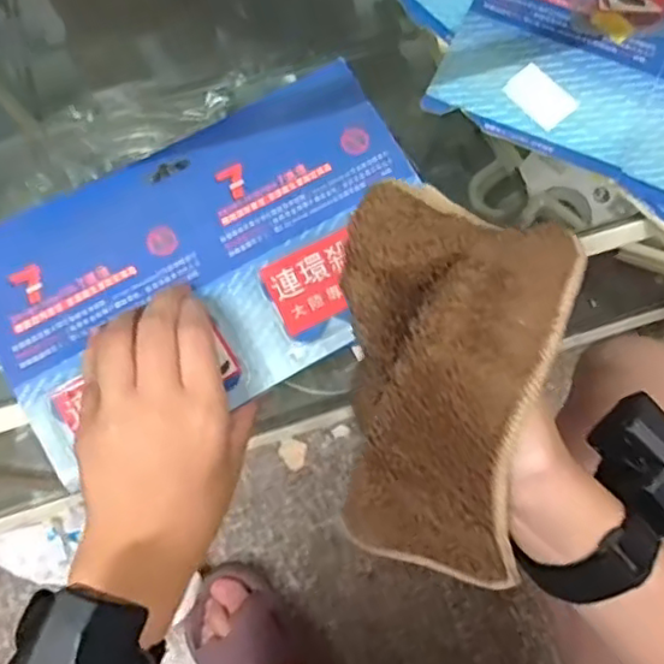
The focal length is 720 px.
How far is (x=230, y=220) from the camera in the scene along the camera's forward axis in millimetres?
400

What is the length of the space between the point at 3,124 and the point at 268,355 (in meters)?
0.57

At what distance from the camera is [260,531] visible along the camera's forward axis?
0.80 m

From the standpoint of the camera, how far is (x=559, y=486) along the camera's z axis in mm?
289

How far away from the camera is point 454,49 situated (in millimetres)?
413

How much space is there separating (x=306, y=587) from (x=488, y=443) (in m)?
0.55

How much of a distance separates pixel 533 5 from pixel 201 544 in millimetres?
355

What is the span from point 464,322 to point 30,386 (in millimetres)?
230

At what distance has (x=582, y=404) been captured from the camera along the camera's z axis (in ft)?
1.84

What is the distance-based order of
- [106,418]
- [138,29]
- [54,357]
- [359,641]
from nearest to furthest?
[106,418] < [54,357] < [359,641] < [138,29]

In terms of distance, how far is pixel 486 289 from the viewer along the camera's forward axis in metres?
0.29

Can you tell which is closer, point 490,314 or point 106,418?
point 490,314

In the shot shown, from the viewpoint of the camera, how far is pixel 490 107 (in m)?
0.40

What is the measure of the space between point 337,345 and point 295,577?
0.48 m

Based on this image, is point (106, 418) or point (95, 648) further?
point (106, 418)

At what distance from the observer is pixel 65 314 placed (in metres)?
0.40

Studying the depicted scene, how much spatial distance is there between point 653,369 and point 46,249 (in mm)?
430

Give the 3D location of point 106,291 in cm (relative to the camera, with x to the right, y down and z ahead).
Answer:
(-12.0, -2.2, 40.2)

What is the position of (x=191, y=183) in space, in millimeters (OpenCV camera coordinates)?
(-76, -83, 404)

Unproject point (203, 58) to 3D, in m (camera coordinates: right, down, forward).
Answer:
(-0.179, -0.389, 1.026)

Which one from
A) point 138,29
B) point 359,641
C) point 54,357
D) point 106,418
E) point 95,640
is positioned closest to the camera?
point 95,640

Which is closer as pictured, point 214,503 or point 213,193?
point 214,503

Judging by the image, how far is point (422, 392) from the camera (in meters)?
0.31
